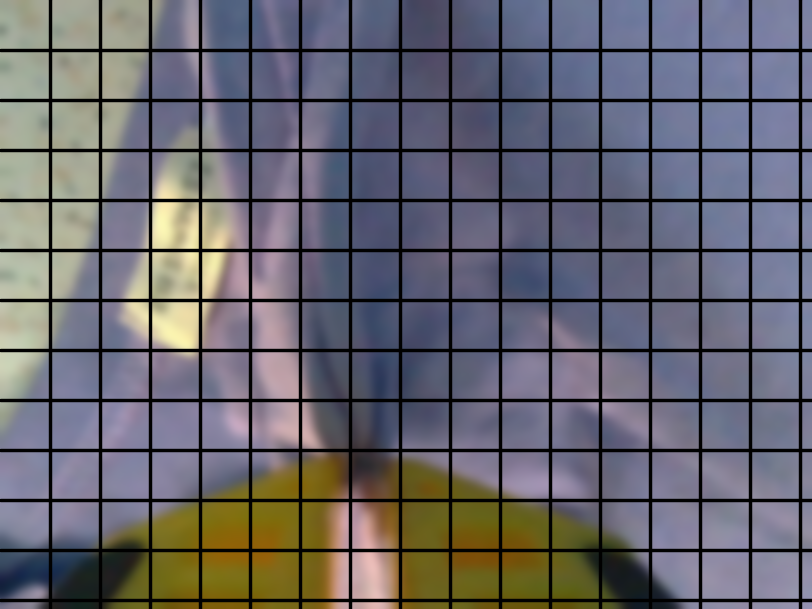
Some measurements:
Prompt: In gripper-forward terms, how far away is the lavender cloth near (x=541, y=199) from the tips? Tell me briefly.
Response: Still 2 centimetres.

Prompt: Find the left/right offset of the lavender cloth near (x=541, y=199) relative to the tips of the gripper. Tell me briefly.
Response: 3 centimetres right.

